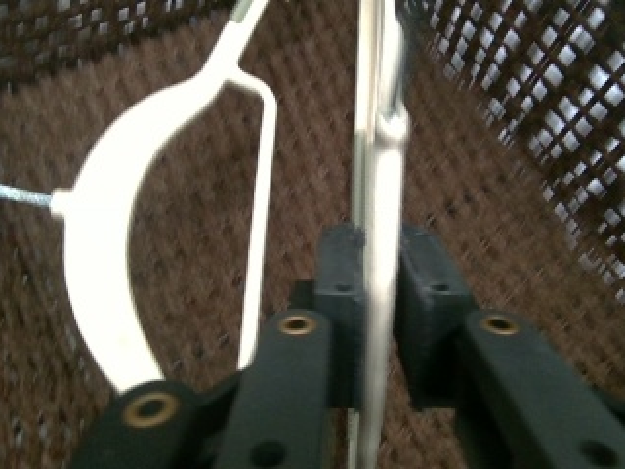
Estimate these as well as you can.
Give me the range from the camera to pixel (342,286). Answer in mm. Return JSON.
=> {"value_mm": 82}
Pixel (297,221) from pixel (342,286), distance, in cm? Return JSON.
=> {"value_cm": 14.0}
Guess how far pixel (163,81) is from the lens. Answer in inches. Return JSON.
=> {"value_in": 9.6}
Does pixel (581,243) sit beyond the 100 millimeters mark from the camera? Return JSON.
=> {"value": true}
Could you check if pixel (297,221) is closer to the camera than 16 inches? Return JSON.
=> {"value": true}
